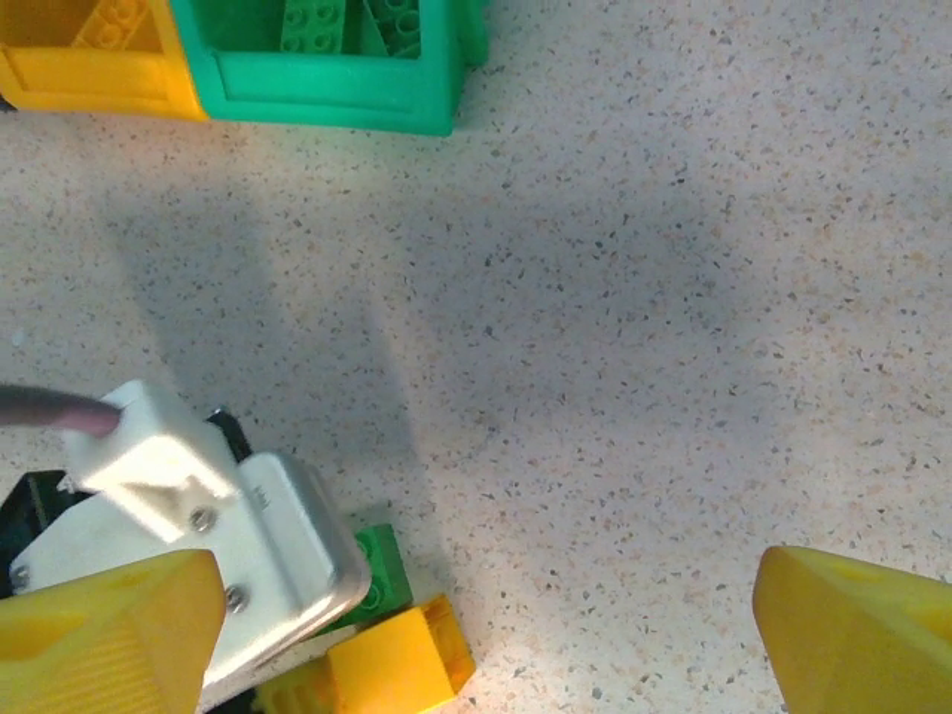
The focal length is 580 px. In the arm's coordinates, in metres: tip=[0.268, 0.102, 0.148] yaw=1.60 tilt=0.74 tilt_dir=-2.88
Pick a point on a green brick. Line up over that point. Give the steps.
Green brick: at (388, 595)
Where the gripper would land: (561, 541)
Gap right in the picture ≈ -0.062 m
Gap up in the picture ≈ -0.018 m
Picture right, in the arm's axes = (cos(yaw), sin(yaw)) = (cos(1.60), sin(1.60)) = (-0.029, 1.000)
Picture up, in the arm's axes = (-sin(yaw), cos(yaw)) = (-1.000, -0.029)
Move = gap right × picture right + gap up × picture up = -0.062 × (-0.029, 1.000) + (-0.018) × (-1.000, -0.029) = (0.020, -0.061) m
New position = tip + move = (0.268, 0.102) + (0.020, -0.061) = (0.288, 0.041) m
Distance to move = √(0.020² + (-0.061)²) = 0.064 m
Already lined up (within 0.02 m)? 0.064 ≥ 0.02, so no
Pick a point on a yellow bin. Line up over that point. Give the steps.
Yellow bin: at (81, 55)
Where the gripper would land: (561, 541)
Gap right in the picture ≈ -0.207 m
Gap up in the picture ≈ 0.218 m
Picture right, in the arm's axes = (cos(yaw), sin(yaw)) = (cos(1.60), sin(1.60)) = (-0.029, 1.000)
Picture up, in the arm's axes = (-sin(yaw), cos(yaw)) = (-1.000, -0.029)
Move = gap right × picture right + gap up × picture up = -0.207 × (-0.029, 1.000) + 0.218 × (-1.000, -0.029) = (-0.212, -0.213) m
New position = tip + move = (0.268, 0.102) + (-0.212, -0.213) = (0.056, -0.111) m
Distance to move = √((-0.212)² + (-0.213)²) = 0.301 m
Already lined up (within 0.02 m)? 0.301 ≥ 0.02, so no
